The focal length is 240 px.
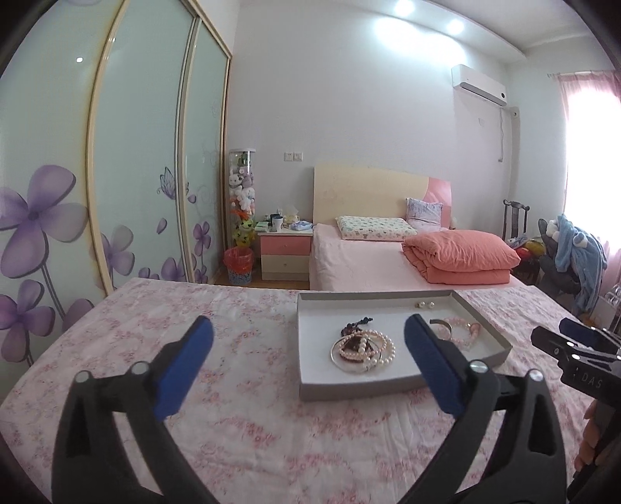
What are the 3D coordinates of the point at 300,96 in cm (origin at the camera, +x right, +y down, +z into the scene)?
(-8.3, -150.5, 193.4)

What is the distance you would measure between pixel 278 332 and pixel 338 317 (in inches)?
4.23

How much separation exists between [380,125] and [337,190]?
2.715 feet

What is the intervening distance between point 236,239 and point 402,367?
2.03 metres

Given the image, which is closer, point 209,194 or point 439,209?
point 209,194

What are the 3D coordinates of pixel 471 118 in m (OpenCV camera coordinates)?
(1.905, -1.579, 1.985)

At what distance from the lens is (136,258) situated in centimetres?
94.8

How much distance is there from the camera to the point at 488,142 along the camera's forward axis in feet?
6.79

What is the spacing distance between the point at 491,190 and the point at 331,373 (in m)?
3.14

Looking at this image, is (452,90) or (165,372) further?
(452,90)

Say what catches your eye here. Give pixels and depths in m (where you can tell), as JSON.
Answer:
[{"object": "pink bead bracelet", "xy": [462, 333]}, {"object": "silver bangle", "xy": [363, 349]}, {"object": "grey shallow tray", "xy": [396, 382], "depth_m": 0.230}]

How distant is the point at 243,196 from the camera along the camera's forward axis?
2.03 m

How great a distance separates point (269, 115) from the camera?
78.18 inches

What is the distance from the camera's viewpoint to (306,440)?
0.19 m

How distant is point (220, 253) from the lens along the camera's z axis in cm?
220.0

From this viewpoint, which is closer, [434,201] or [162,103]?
[162,103]

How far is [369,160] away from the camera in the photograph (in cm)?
215.7

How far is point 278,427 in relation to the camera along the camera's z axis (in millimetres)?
200
